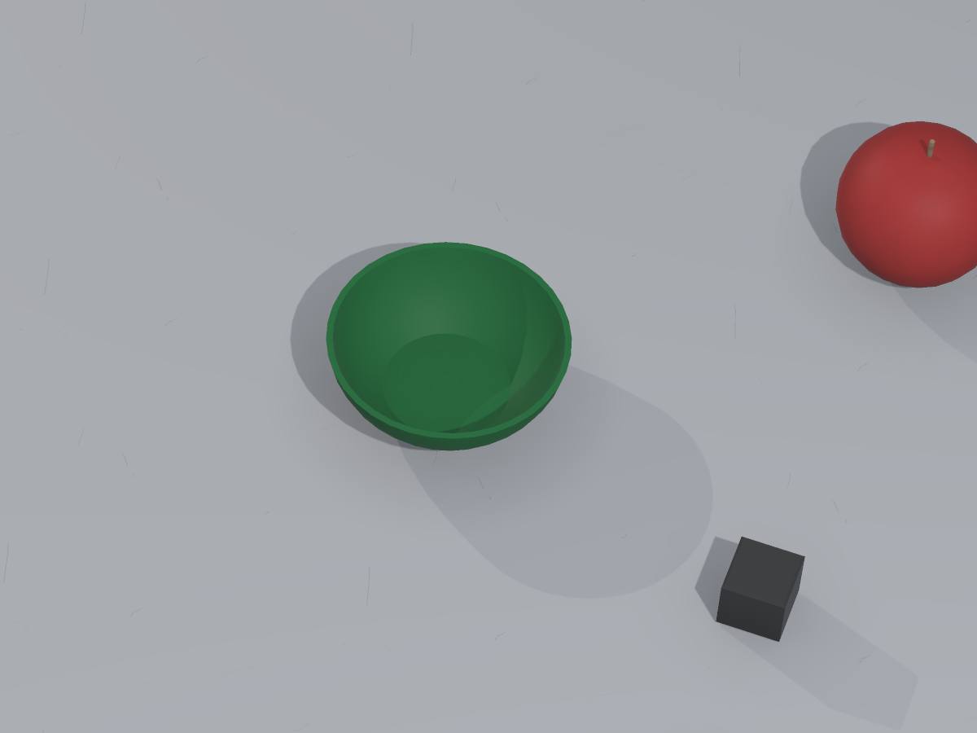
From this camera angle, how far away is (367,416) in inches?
73.76

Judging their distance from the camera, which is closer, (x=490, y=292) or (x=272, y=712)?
(x=272, y=712)

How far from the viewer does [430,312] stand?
1939 mm

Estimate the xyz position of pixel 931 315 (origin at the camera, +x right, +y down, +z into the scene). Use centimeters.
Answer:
(20.8, -2.4, 196.4)

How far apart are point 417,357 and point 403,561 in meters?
0.111

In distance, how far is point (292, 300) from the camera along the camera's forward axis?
76.89 inches

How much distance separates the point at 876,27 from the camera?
207.0cm

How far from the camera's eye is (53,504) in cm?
187.9

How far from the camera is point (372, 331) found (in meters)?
1.926

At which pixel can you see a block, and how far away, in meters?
(760, 589), 1.832 meters

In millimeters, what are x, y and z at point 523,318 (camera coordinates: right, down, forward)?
(16, -22, 1928)

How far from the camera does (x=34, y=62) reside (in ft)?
6.672

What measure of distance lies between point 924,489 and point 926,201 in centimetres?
13.3

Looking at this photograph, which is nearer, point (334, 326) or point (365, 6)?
point (334, 326)

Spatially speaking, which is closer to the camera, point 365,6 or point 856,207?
point 856,207

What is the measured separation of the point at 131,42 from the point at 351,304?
21.5cm

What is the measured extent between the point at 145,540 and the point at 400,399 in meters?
0.138

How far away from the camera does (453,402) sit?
6.289ft
